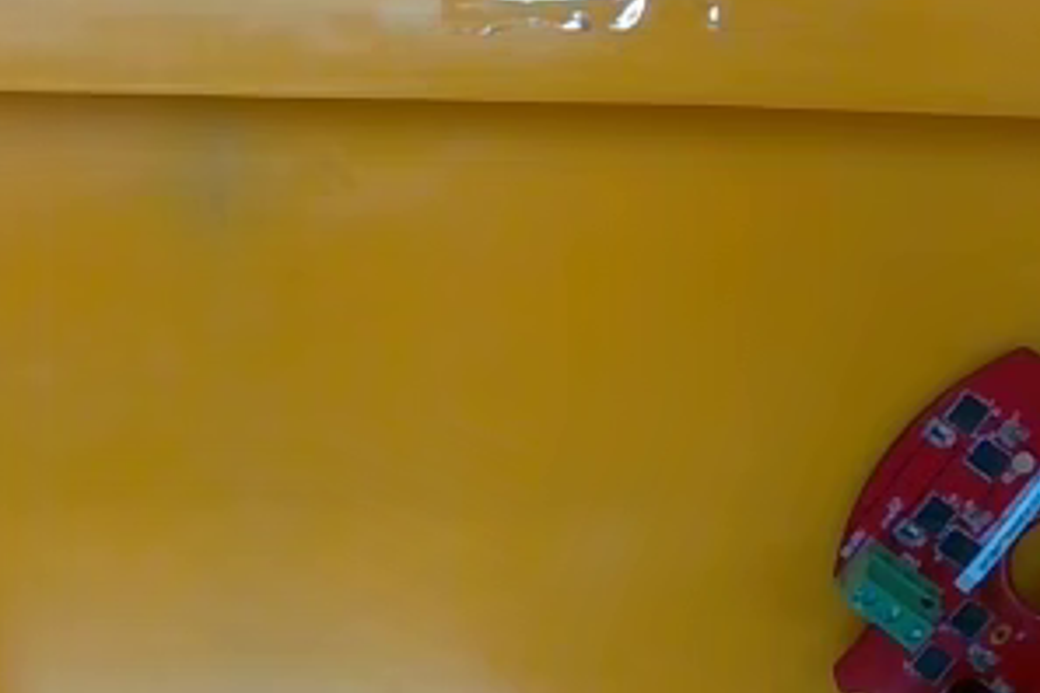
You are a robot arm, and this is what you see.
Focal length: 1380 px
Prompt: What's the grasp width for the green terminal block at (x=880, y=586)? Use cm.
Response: 1.8 cm.

